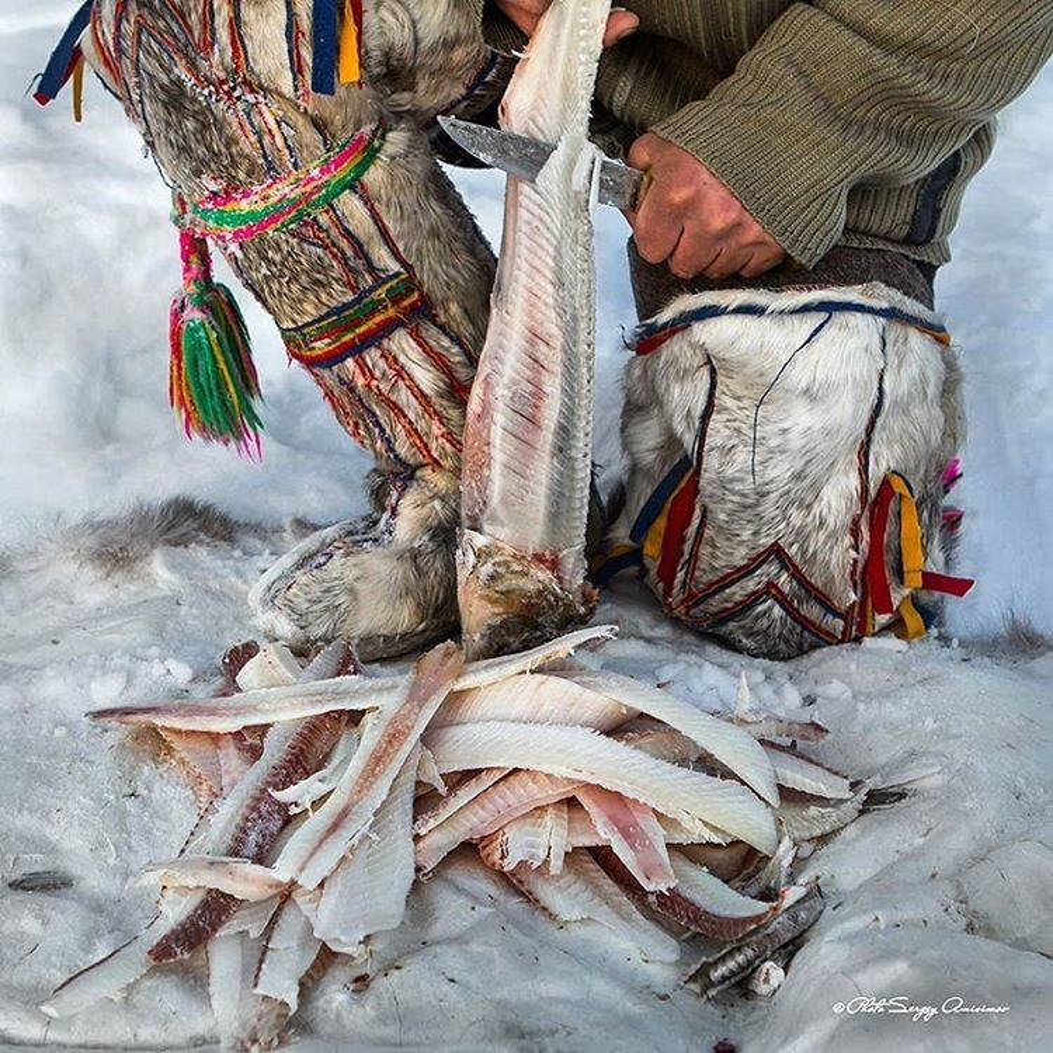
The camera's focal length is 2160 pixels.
Operator: Hey, how wide's the green tassel at (211, 357)? Answer in a sentence.
Robot: To grasp the green tassel at (211, 357), the gripper must open about 0.06 meters.
Operator: Planning a pinch grasp on the reindeer fur boot at (791, 462): how wide is it? Answer in a sentence.
Robot: To fit around the reindeer fur boot at (791, 462), the fingers should spread 0.23 meters.
Operator: So which is further, the fish skin at (336, 692) or the green tassel at (211, 357)? Answer in a sentence.
Robot: Of the pair the fish skin at (336, 692) and the green tassel at (211, 357), the one farther out is the green tassel.
Operator: Now determine: the reindeer fur boot at (791, 462) or the fish fillet at (608, 772), which is farther from the camera? Answer in a sentence.
Robot: Checking the reindeer fur boot at (791, 462) against the fish fillet at (608, 772), the farther from the camera turns out to be the reindeer fur boot.
Operator: Does a 0.012 meters opening suffice to grasp the knife at (534, 159) across its width?
Robot: No.
Operator: Estimate the actual length of the fish skin at (336, 692). Answer in a sentence.
Robot: Along its longest axis, the fish skin at (336, 692) measures 0.33 meters.
